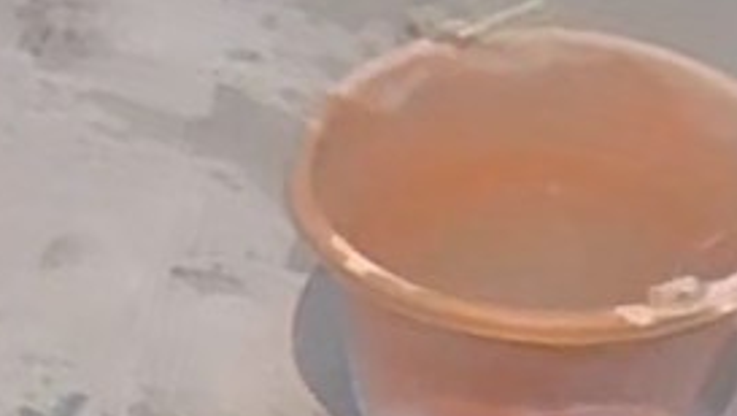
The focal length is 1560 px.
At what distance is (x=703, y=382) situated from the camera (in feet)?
3.29

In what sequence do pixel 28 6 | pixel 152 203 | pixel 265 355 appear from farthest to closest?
pixel 28 6
pixel 152 203
pixel 265 355

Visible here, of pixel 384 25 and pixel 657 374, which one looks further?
pixel 384 25

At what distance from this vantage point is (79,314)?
106.8cm

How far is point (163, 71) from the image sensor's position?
131.2 centimetres

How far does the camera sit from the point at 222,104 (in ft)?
4.20

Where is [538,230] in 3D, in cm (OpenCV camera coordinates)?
(10.4, 1.4, 97.1)

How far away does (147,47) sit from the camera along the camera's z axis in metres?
1.35

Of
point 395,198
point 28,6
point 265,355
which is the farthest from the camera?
point 28,6

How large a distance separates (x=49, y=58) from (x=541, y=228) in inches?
21.91

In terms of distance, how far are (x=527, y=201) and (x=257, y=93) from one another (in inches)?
15.35

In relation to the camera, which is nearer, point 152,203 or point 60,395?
point 60,395

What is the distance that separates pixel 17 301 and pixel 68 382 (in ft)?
0.29

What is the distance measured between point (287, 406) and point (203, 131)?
32.2cm

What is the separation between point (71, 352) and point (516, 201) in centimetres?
31.4

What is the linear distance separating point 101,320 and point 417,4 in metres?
0.57

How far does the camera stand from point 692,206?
3.196ft

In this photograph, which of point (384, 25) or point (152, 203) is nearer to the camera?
point (152, 203)

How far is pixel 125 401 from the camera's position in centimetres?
100.9

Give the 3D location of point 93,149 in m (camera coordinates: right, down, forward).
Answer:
(-0.221, -0.047, 1.238)

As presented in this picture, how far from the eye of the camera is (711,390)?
100.1 centimetres

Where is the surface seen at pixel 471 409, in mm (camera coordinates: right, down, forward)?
(55, 109, 860)

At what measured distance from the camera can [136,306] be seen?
1.08 meters
